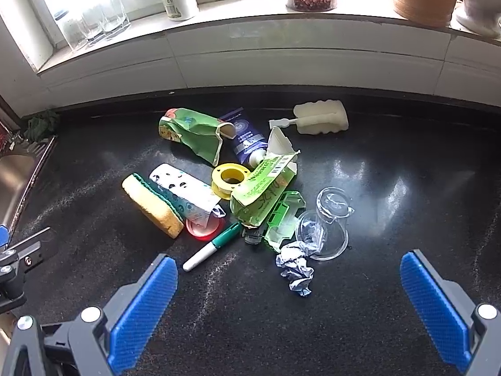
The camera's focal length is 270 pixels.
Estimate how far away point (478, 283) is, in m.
0.28
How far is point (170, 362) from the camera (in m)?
0.27
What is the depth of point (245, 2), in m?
0.38
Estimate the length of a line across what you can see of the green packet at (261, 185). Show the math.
True size ≈ 10.3 cm
Opposite edges: (238, 219), (283, 155)
Size in the image = √((283 − 238)² + (219 − 155)²) = 78 px
